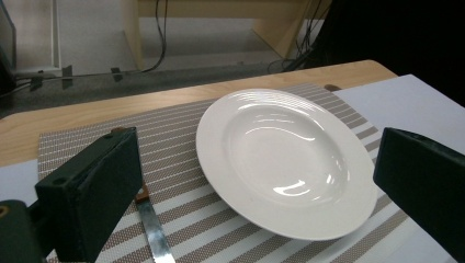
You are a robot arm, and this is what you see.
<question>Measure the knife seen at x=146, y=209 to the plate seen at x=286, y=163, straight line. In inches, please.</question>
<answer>6.7</answer>
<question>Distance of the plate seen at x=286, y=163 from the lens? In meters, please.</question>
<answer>0.297</answer>
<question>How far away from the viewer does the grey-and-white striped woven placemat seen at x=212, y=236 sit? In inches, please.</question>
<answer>8.9</answer>
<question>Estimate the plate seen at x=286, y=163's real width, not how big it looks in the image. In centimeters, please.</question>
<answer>20.6</answer>
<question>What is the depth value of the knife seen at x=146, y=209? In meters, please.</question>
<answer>0.227</answer>
